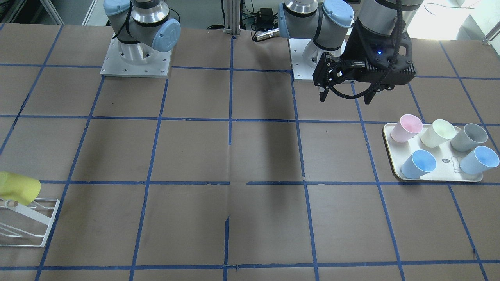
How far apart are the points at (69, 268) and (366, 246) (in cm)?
80.6
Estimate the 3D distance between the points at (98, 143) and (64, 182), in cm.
15.4
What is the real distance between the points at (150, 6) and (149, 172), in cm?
50.3
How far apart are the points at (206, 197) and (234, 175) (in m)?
0.108
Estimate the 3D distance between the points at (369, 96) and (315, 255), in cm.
46.6
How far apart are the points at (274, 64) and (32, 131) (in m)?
0.890
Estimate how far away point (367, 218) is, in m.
0.815
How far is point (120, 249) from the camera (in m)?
0.743
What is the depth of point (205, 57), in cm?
111.4
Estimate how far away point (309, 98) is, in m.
1.036
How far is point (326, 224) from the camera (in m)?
0.802
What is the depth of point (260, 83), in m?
1.055
